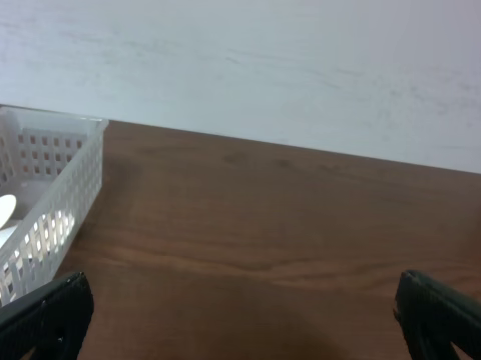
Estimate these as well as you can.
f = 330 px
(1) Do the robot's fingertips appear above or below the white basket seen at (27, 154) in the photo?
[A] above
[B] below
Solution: [B] below
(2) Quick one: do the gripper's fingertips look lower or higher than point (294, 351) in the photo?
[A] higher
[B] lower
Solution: [A] higher
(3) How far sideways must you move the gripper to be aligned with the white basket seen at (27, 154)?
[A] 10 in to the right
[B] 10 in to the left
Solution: [B] 10 in to the left
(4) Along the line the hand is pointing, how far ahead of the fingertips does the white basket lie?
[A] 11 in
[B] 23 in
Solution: [A] 11 in
